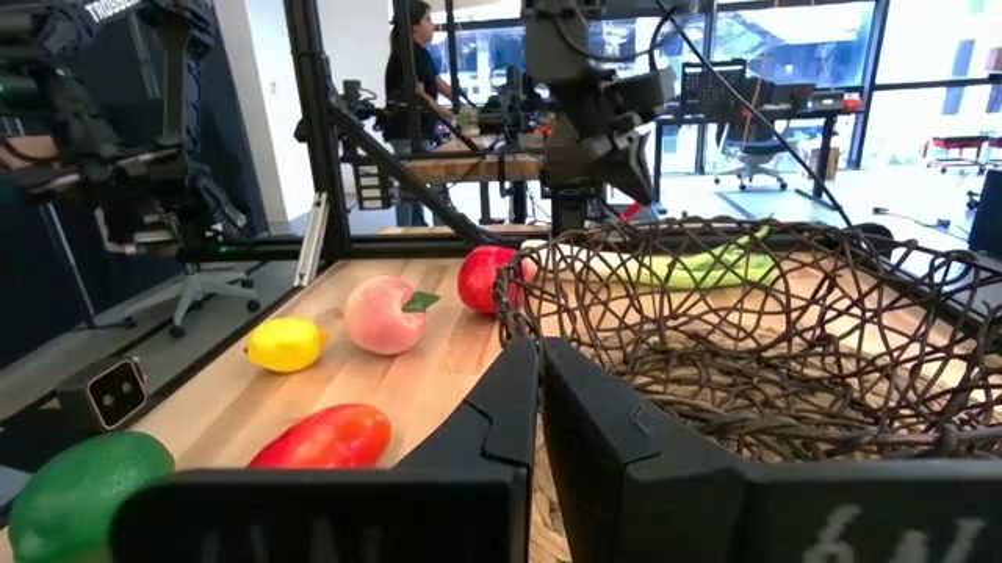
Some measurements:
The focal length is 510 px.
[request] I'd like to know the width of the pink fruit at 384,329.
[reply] I'd say 7.8 cm.
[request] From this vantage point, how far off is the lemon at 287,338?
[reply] Close to 46.7 cm.
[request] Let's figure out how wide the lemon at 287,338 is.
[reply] roughly 6.4 cm
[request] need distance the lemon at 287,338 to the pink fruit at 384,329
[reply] Roughly 8.8 cm.
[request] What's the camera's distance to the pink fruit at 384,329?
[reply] I'd say 47.7 cm.
